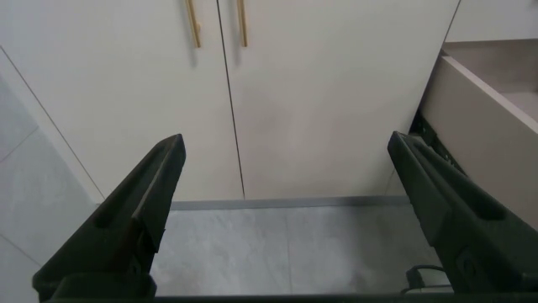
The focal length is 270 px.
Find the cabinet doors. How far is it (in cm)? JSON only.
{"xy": [319, 85], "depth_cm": 53.7}
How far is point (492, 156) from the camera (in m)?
0.440
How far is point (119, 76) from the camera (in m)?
0.513
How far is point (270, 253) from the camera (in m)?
0.761
